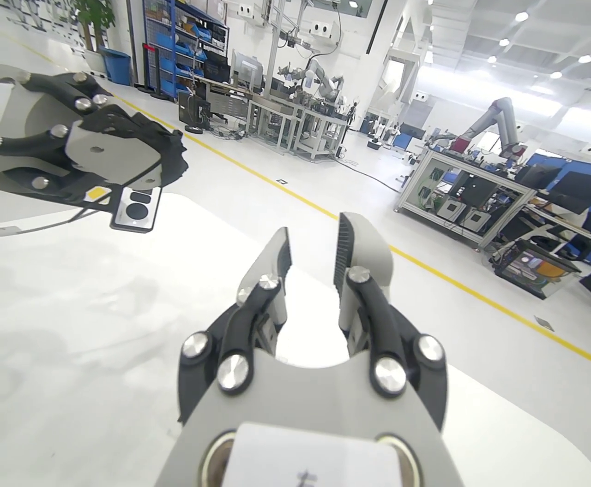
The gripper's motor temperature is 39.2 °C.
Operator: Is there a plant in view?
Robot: Yes, at the top left.
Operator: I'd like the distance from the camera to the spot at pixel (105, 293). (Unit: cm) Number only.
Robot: 30.6
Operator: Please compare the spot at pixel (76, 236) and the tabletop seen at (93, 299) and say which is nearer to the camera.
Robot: tabletop seen at (93, 299)
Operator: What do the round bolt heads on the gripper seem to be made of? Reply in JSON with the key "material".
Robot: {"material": "metal"}
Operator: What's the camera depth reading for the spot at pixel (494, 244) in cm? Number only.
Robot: 279.5
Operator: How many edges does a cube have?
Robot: A cube has 12 edges.
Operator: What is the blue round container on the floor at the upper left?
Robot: It looks like a bin.
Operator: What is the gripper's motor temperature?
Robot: The gripper's motor temperature is 39.2 °C.
